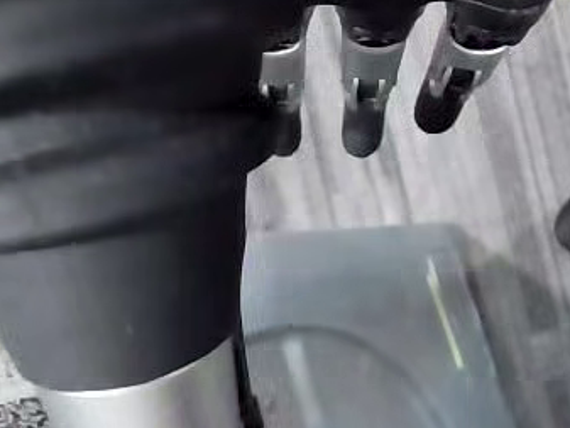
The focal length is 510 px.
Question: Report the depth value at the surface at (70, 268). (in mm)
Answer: around 53 millimetres

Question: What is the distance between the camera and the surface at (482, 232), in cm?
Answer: around 60 centimetres

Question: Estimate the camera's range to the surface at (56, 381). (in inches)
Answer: around 2 inches

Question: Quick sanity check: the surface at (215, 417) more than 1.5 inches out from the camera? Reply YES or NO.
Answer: YES

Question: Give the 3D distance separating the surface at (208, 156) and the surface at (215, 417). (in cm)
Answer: around 4 centimetres

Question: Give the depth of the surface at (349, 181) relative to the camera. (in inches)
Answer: around 27 inches

